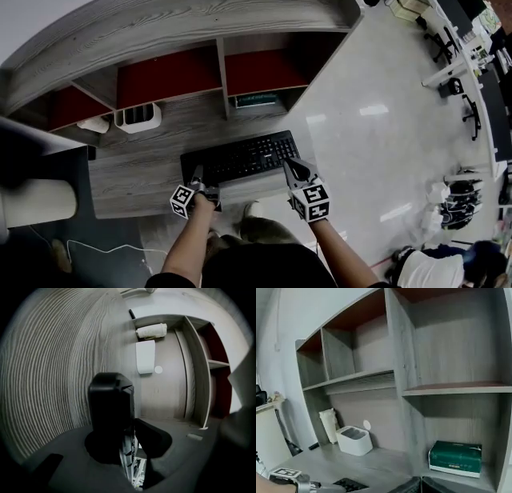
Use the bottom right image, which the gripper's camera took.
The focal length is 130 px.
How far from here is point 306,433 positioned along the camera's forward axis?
1.290m

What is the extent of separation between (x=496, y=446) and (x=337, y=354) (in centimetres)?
66.2

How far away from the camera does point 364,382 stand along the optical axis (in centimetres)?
57.1

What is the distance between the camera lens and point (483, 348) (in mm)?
285

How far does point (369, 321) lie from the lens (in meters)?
0.518

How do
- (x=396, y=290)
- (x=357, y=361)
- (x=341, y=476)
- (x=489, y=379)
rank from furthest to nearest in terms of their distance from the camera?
(x=357, y=361), (x=341, y=476), (x=396, y=290), (x=489, y=379)

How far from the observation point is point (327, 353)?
510mm

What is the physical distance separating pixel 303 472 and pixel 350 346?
59.2 cm

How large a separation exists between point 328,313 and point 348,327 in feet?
0.866

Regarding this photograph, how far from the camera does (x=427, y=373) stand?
0.401 metres

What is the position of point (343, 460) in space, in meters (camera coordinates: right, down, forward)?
(-0.196, 0.305, 0.555)

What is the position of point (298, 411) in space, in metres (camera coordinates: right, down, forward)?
(-0.857, 0.181, 1.270)

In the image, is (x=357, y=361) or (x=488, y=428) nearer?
(x=488, y=428)

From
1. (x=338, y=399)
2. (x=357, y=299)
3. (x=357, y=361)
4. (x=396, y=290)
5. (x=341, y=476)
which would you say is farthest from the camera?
(x=338, y=399)

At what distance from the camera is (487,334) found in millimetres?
273

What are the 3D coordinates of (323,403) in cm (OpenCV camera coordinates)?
(-36.5, 7.0, 79.4)

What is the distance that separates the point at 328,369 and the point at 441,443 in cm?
49.0

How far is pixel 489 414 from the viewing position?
0.969 feet

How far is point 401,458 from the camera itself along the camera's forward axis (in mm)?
475

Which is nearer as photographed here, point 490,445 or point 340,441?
point 490,445

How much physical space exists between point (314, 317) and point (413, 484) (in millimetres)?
1011

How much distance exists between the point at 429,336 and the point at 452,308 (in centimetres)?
10.6

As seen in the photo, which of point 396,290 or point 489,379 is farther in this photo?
point 396,290
